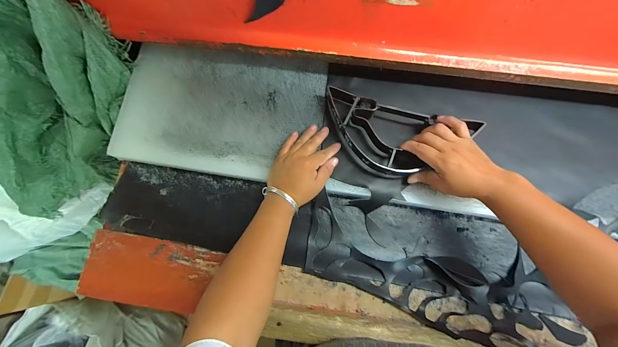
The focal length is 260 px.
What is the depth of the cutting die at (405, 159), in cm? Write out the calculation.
Edge pixels: (327, 89), (485, 125)
Actual span ~ 28.0 cm
Span in pixels = sqrt((485 - 327)**2 + (125 - 89)**2) = 162 px
Distance from the camera = focal length * actual span / span in pixels = 260 * 28.0 / 162 = 44.9 cm
